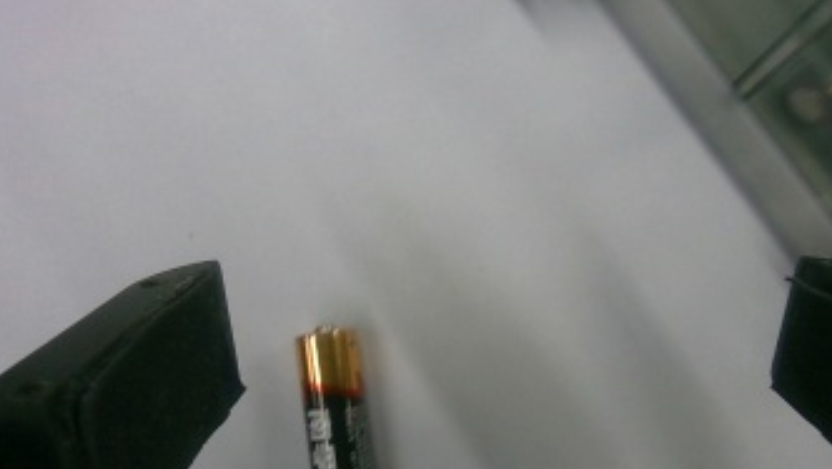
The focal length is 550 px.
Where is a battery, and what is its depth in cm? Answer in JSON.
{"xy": [342, 440], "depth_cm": 11.9}
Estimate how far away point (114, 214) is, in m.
0.137
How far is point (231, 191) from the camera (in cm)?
13.6
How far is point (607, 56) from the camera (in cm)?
13.7
